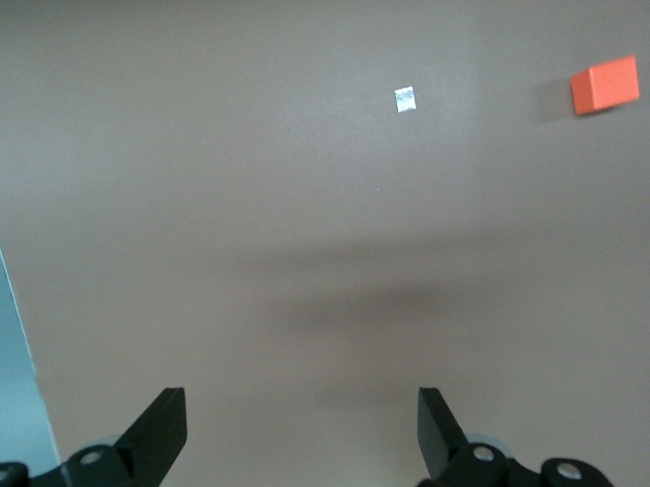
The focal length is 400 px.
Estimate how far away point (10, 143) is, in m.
0.615
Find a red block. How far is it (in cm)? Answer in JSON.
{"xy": [605, 85], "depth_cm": 46.3}
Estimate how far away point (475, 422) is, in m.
0.618
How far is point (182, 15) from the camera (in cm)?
54.2
